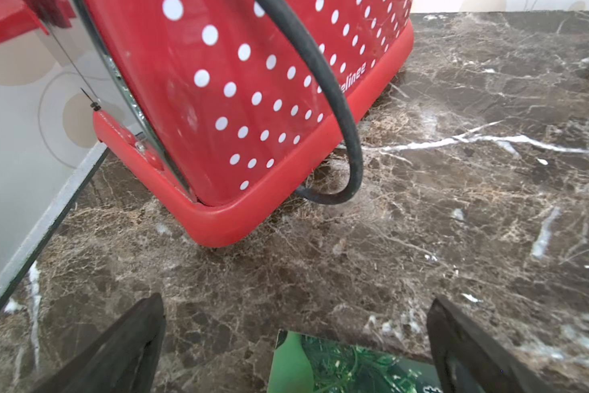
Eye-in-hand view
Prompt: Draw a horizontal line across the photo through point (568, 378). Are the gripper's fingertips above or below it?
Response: Above

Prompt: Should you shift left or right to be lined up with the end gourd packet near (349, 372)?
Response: Right

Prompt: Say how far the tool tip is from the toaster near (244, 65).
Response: Around 9.1 cm

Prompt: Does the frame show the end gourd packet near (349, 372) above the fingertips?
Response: No

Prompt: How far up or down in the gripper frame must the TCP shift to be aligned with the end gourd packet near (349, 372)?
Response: Down 6.1 cm

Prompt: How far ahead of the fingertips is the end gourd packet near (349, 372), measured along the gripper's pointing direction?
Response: Around 1.3 cm

